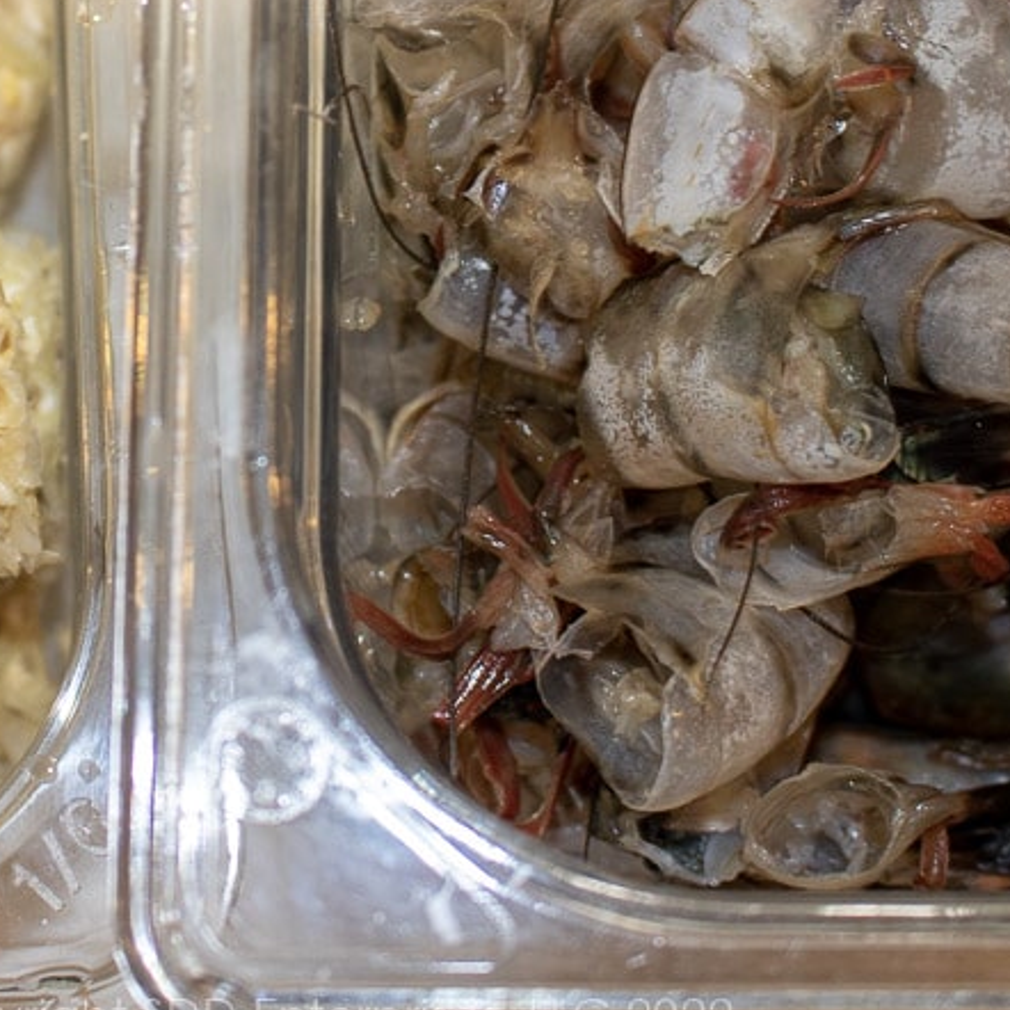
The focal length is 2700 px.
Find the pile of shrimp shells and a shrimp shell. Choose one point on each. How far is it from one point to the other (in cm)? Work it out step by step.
Pile of shrimp shells: pixel (908, 247), depth ≈ 28.9 cm
Shrimp shell: pixel (736, 375), depth ≈ 28.1 cm
Offset in the image plane ≈ 2.4 cm
Depth offset = 28.9 − 28.1 = 0.8 cm
Straight-line distance = √(offset in the image plane² + depth offset²) = √(2.4² + 0.8²) = 2.5 cm
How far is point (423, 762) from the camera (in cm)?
31.0
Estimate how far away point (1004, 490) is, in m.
0.29
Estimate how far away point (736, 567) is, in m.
0.30
